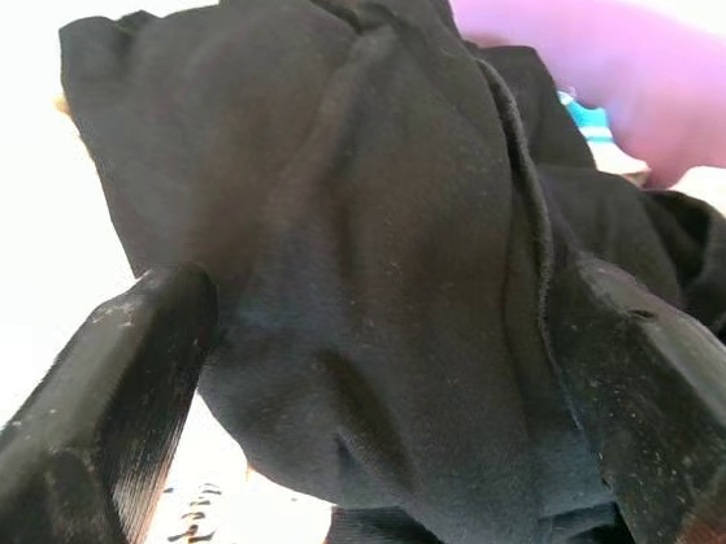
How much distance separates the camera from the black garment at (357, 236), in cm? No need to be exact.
10 centimetres.

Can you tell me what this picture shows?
A close-up of dark fabric between two black gripper fingers, with a pink or purple surface and some lighter items behind it.

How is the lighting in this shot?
It is very bright, with the left side washed out to white.

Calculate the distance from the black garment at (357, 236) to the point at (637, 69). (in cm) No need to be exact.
14 centimetres.

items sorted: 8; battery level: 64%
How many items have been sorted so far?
8 items have been sorted.

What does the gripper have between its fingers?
A piece of dark cloth

